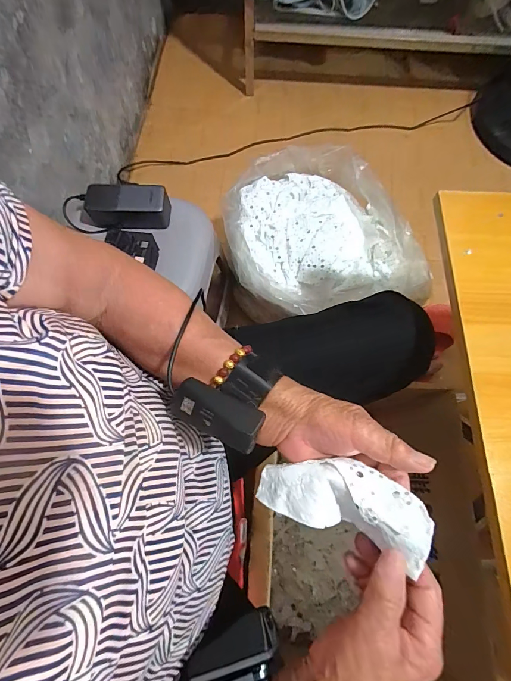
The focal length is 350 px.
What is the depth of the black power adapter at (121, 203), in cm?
59.7
